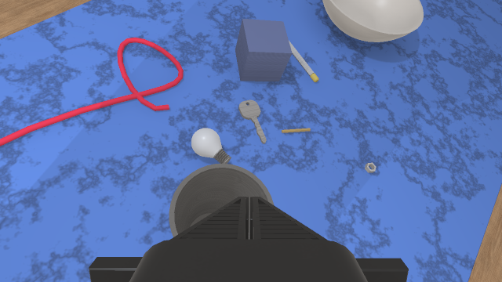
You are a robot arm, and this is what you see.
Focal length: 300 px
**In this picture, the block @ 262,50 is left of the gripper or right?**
Right

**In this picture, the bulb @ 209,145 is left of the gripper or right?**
Left

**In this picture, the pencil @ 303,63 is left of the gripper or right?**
Right

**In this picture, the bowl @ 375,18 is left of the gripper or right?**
Right

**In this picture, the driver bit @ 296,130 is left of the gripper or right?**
Right

